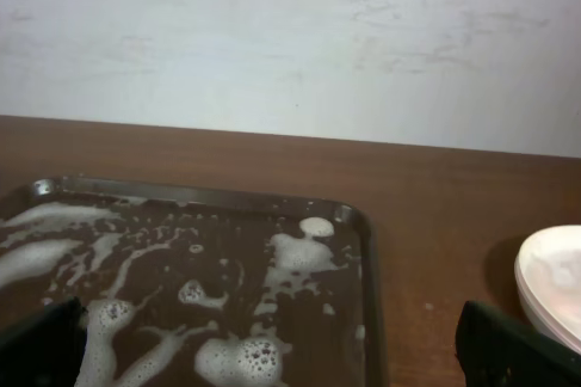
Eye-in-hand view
<question>What's the lateral misalignment of the white foam at (28, 262) relative to the jaws?
Options: 0.228 meters to the right | 0.228 meters to the left</question>
<answer>0.228 meters to the left</answer>
<question>Project the fingertip-to-white foam at (28, 262) vector onto the approach axis: how long is it?
Options: 0.052 meters | 0.220 meters | 0.107 meters</question>
<answer>0.220 meters</answer>
